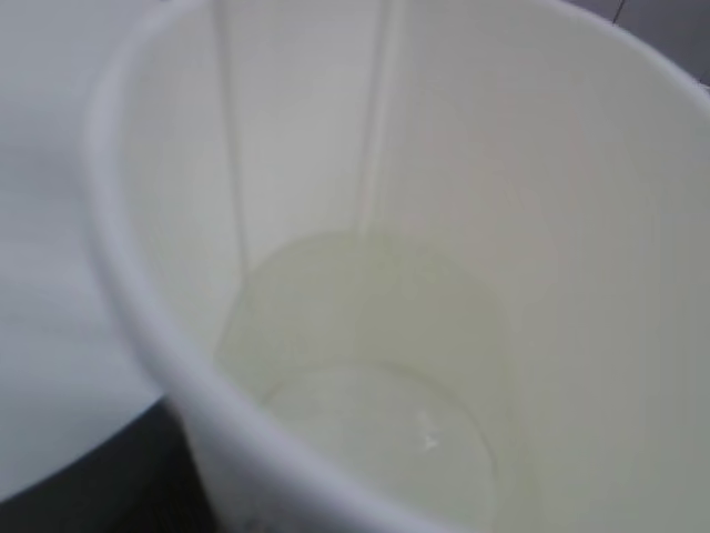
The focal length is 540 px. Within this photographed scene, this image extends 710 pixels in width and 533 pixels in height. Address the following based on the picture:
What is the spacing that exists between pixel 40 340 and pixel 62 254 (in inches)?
1.68

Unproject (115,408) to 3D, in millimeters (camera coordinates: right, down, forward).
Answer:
(-78, 52, 181)

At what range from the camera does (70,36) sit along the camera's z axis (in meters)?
0.35

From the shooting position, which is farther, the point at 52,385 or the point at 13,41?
the point at 13,41

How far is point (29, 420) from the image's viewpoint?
0.17m

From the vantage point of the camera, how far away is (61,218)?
0.783 ft

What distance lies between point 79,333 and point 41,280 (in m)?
0.03

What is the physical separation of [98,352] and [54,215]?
0.257 ft

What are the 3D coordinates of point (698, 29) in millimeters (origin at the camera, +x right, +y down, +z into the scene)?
(335, -214, 537)

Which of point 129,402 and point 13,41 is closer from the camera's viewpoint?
point 129,402

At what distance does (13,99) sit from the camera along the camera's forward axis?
295mm

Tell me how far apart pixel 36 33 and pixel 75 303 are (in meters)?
0.23

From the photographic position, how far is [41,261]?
0.722 ft

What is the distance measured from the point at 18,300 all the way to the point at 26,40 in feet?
0.71

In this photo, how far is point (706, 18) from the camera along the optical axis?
53.2 cm

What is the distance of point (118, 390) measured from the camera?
0.18m

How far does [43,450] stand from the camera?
0.551 ft

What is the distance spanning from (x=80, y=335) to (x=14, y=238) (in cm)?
6.2

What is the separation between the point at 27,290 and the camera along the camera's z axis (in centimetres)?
20.9

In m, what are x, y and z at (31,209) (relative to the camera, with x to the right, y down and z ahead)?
(-0.141, -0.017, 0.240)
